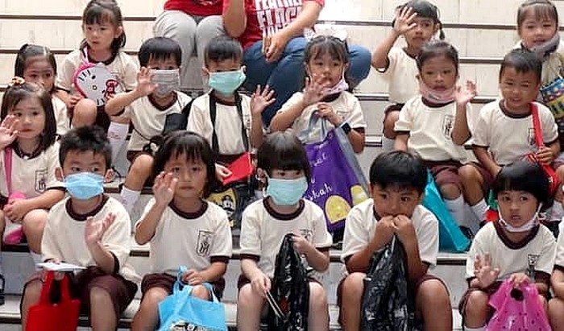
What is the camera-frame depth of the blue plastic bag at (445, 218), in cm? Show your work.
Opposite edges: (427, 179), (467, 250)
Real size across the line of sight ≈ 36.4 cm
Size in pixels = √((467 − 427)² + (250 − 179)²) = 81 px
Focal length ≈ 880 px
Distance from the camera = focal length × real size ÷ size in pixels = 880 × 36.4 ÷ 81 = 395.5 cm
